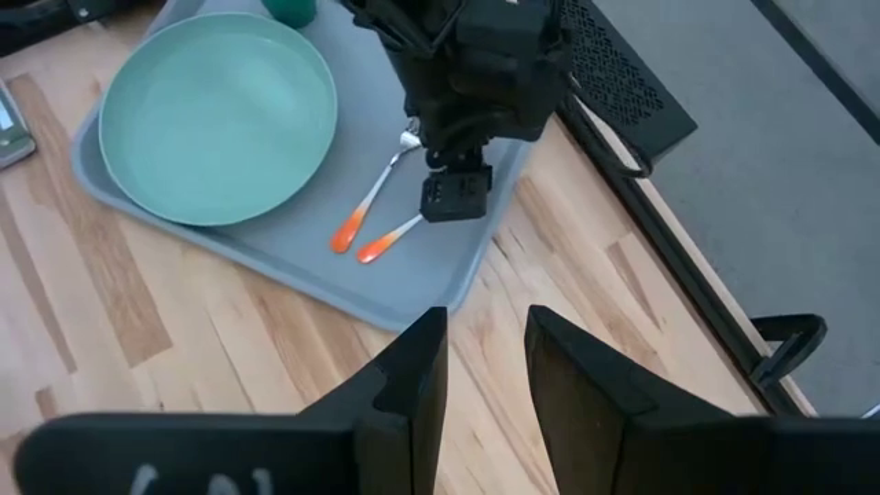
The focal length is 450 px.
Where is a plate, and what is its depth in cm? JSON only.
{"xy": [217, 123], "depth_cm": 51.1}
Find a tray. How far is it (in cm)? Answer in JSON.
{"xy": [417, 279], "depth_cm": 47.7}
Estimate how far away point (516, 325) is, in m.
0.471
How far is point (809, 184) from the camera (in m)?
1.485
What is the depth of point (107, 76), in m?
0.526
